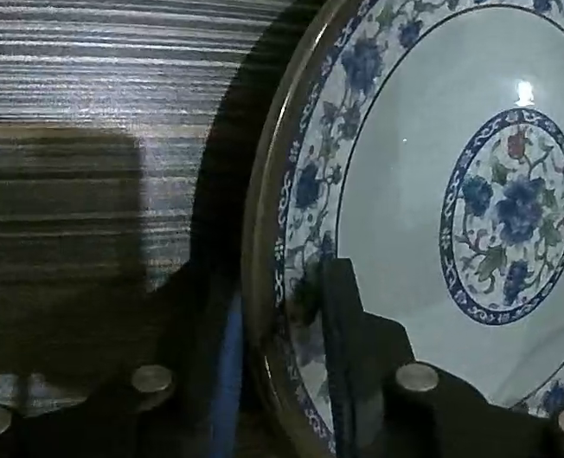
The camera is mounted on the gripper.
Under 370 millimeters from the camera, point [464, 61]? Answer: Yes
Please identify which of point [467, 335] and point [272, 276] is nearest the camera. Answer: Point [272, 276]
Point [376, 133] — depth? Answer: 159 millimeters
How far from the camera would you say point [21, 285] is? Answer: 131 millimeters
